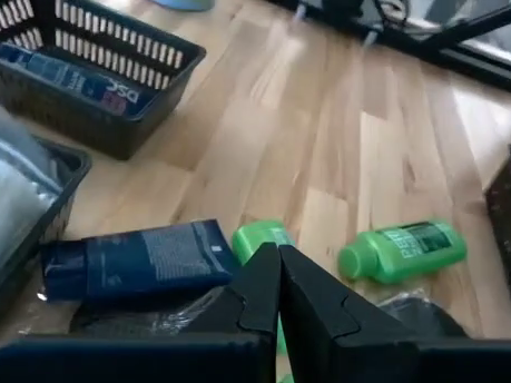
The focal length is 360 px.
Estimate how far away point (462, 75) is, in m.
0.528
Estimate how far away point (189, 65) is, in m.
0.264
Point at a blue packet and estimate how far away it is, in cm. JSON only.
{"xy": [176, 257], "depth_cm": 19.4}
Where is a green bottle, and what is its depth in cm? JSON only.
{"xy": [393, 254], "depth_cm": 23.6}
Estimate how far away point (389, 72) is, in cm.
47.1
